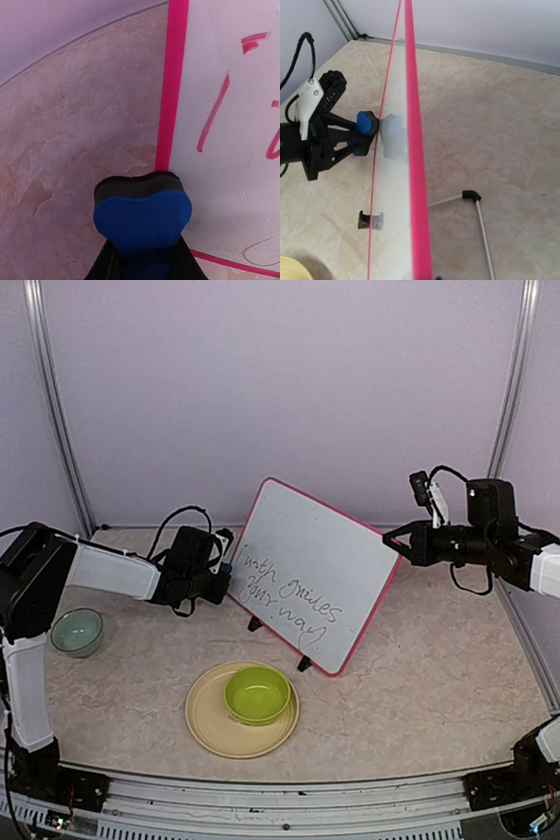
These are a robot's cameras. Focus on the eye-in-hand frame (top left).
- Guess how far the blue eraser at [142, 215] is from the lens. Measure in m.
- The blue eraser at [142, 215] sits about 0.072 m away.
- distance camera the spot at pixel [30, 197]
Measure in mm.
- Looks like 174 mm.
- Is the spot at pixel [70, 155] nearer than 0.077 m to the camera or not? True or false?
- false
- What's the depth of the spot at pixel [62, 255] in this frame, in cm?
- I'd say 14.6 cm.
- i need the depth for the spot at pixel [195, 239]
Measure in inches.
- Close to 4.2 in.
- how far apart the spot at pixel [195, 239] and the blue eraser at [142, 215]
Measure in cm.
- I'd say 5.5 cm.
